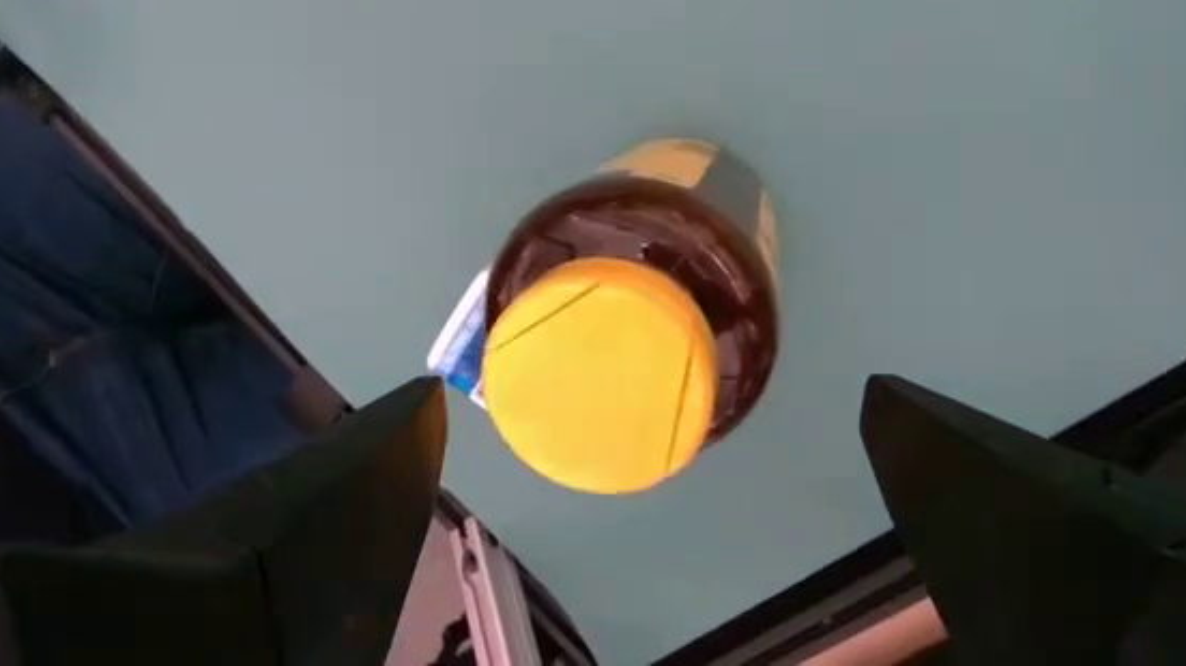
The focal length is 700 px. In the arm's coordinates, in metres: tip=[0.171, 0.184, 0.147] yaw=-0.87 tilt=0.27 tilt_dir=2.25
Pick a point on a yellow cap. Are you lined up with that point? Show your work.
Yellow cap: pixel (626, 357)
Going straight down, the gripper lands at: (672, 346)
Offset right in the image ≈ -0.009 m
Offset up in the image ≈ -0.003 m
Image right, in the arm's axes = (cos(yaw), sin(yaw)) = (cos(-0.87), sin(-0.87)) = (0.645, -0.764)
Image up, in the arm's axes = (-sin(yaw), cos(yaw)) = (0.764, 0.645)
Move = offset right * image right + offset up * image up = -0.009 * (0.645, -0.764) + (-0.003) * (0.764, 0.645) = (-0.008, 0.005) m
New position = tip + move = (0.171, 0.184) + (-0.008, 0.005) = (0.163, 0.189) m
Distance to move = sqrt((-0.008)^2 + 0.005^2) = 0.009 m
Lined up (within 0.02 m)? 0.009 < 0.02, so yes
